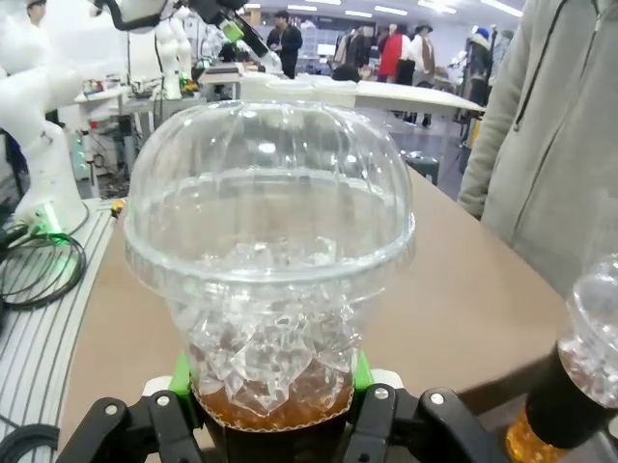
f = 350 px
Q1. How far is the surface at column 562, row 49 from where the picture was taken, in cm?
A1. ~39.2 cm

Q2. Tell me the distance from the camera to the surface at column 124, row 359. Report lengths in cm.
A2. ~28.3 cm

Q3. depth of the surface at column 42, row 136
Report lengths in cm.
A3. ~55.4 cm

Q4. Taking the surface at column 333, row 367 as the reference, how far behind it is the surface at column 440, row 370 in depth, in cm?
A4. ~19.5 cm

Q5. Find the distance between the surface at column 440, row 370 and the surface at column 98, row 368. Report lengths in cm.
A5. ~32.1 cm

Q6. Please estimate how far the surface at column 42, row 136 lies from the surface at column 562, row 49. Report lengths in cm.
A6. ~98.3 cm

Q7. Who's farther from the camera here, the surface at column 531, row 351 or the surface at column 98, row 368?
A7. the surface at column 531, row 351

